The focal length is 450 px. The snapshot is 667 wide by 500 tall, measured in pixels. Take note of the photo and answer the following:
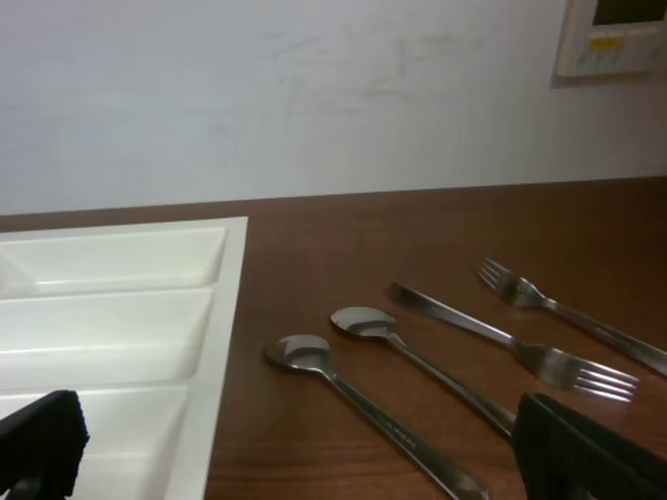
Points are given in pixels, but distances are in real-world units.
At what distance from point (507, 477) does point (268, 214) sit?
400mm

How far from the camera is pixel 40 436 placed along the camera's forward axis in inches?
3.00

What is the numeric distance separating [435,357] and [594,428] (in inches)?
10.94

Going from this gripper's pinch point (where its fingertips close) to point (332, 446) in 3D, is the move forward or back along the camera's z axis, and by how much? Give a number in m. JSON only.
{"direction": "forward", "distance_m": 0.187}

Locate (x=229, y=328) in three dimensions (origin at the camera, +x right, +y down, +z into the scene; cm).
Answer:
(-7.0, 5.3, 29.9)

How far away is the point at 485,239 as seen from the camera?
0.510 m

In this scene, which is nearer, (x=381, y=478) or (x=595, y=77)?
(x=381, y=478)

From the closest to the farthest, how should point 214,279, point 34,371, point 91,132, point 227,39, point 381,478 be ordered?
point 381,478, point 34,371, point 214,279, point 227,39, point 91,132

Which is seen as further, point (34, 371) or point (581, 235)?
point (581, 235)

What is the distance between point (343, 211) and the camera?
1.898 ft

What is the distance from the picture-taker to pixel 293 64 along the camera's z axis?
535 millimetres

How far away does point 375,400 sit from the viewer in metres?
0.314

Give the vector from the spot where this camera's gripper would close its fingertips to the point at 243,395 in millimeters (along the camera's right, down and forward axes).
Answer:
(-55, 69, 221)

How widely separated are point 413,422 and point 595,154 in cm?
49.8

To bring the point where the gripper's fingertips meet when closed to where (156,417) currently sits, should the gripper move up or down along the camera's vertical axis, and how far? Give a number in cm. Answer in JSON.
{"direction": "down", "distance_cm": 6.1}

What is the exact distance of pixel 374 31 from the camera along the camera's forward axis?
52.4 centimetres

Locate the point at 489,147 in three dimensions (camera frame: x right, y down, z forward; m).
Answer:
(0.202, -0.134, 0.608)

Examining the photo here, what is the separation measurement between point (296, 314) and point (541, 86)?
1.387 ft

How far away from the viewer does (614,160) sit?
0.629 metres

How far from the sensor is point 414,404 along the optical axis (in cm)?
31.0

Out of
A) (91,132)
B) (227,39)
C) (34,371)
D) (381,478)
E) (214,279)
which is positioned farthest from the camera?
(91,132)

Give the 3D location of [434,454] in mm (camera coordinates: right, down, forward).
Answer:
(59, 122, 274)

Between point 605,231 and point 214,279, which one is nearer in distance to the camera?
point 214,279

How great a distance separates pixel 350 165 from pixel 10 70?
439mm

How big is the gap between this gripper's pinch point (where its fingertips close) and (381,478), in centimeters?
19.9

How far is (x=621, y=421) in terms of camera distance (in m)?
0.301

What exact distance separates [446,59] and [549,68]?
12.5cm
